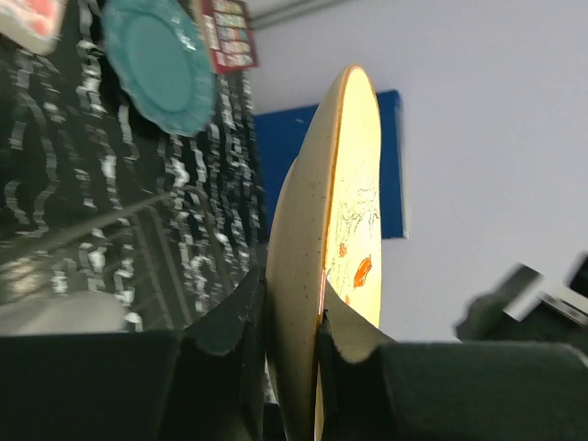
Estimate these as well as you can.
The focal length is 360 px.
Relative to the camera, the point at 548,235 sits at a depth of 27 inches.
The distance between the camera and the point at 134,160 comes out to 18 inches.
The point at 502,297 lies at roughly 13 inches from the camera.
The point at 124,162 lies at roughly 17 inches from the camera.
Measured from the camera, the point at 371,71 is 30 inches away.
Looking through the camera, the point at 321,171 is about 4 inches away.
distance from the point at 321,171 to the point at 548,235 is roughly 30 inches
